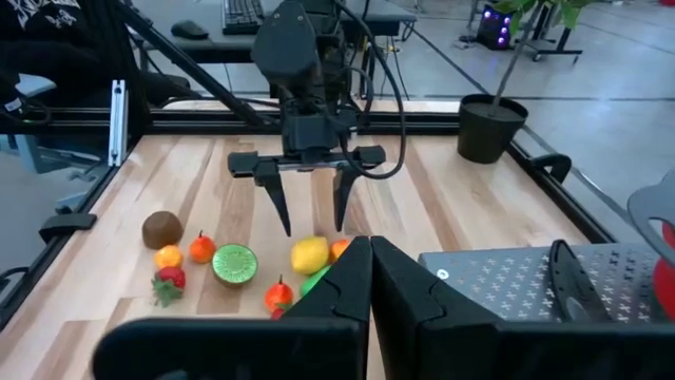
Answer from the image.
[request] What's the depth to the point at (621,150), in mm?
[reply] 2628
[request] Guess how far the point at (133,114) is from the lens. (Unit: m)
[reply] 0.635
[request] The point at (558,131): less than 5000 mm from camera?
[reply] yes
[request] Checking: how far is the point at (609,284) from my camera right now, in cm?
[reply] 26.2
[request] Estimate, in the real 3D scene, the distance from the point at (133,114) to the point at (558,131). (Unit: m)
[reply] 3.146
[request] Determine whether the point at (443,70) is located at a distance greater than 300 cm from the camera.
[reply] yes
